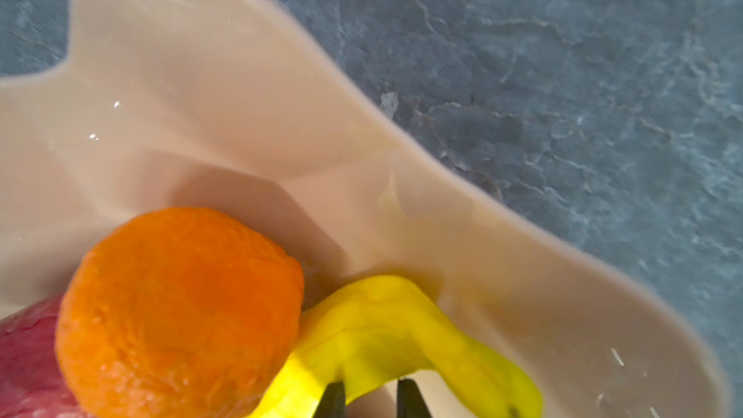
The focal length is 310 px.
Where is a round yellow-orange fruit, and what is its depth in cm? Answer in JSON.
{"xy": [182, 308], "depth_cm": 7.3}
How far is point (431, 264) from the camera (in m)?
0.122
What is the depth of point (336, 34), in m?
0.104
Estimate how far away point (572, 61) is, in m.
0.097
